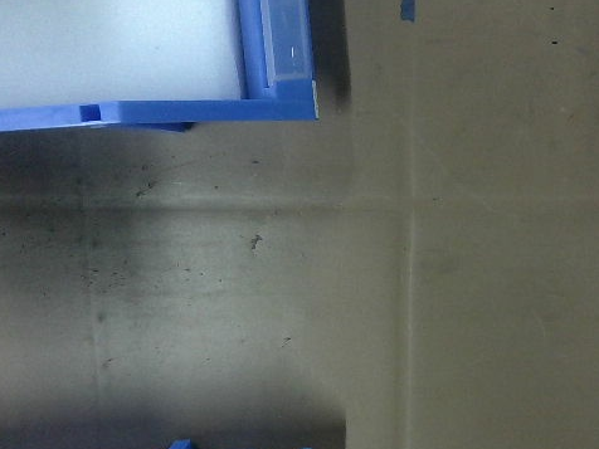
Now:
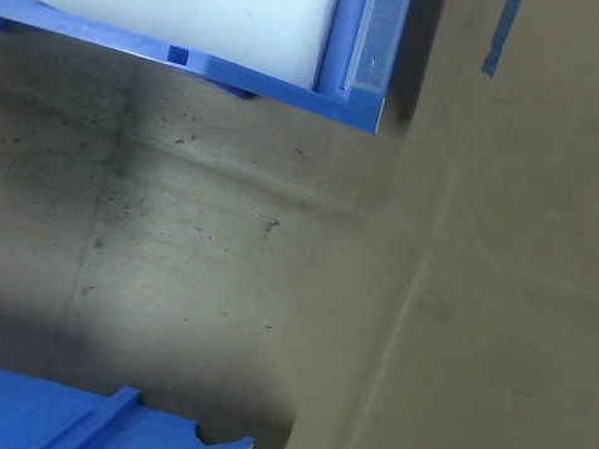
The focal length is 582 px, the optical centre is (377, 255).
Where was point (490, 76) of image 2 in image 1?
[411, 20]
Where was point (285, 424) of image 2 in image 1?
[338, 425]
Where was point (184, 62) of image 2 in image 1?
[98, 117]
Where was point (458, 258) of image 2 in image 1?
[445, 209]
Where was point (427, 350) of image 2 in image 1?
[446, 308]
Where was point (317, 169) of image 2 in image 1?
[278, 172]
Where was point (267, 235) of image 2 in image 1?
[254, 253]
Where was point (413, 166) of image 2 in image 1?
[368, 136]
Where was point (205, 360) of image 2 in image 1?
[241, 390]
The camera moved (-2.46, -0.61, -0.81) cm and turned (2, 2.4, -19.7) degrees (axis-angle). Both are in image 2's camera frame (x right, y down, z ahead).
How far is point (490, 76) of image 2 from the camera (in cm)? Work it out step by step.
Match in image 1: (411, 20)
Lens distortion: small
Corrected for the turn = (411, 20) rotated by (-2, -2.4, 19.7) degrees = (459, 64)
Disparity in x = 459 - 490 = -31 px
Pixels from centre = 459 - 377 = 82 px
Depth = (focal length * move right - pixels from centre * move ahead) / disparity = (582 * (-2.46) - 82 * (-0.81)) / (-31) = (-1431.72 - (-66.42)) / (-31) = -1365.3 / (-31) = 44.0 cm
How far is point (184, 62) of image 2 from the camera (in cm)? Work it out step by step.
Match in image 1: (98, 117)
Lens distortion: small
Corrected for the turn = (98, 117) rotated by (-2, -2.4, 19.7) degrees = (132, 45)
Disparity in x = 132 - 184 = -52 px
Pixels from centre = 132 - 377 = -245 px
Depth = (focal length * move right - pixels from centre * move ahead) / disparity = (582 * (-2.46) - (-245) * (-0.81)) / (-52) = (-1431.72 - 198.45) / (-52) = -1630.17 / (-52) = 31.3 cm
